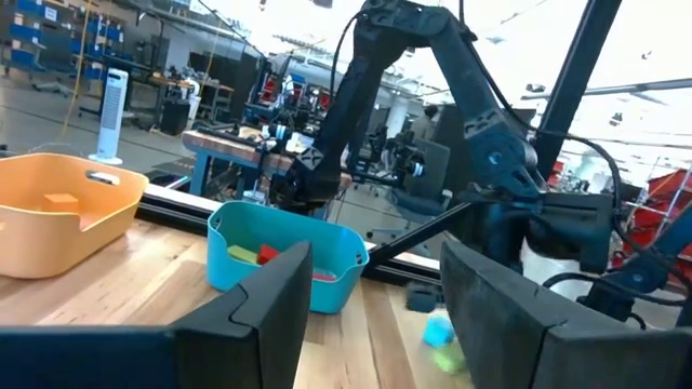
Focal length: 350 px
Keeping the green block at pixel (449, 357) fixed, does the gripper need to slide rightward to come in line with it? Yes
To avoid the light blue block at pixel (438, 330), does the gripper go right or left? Left
